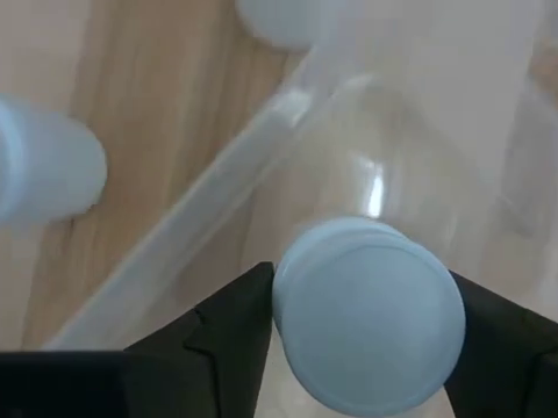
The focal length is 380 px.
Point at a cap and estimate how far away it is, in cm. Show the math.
Position in the image: (371, 304)
Edges: (282, 342), (457, 287)
Apparent size = sqrt((457 - 282)^2 + (342 - 287)^2) = 183 px
Physical size: about 3.6 cm
Depth = focal length * physical size / apparent size = 380 * 3.6 / 183 = 7.5 cm
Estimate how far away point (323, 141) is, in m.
0.15
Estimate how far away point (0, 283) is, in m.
0.14
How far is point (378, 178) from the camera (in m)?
0.15
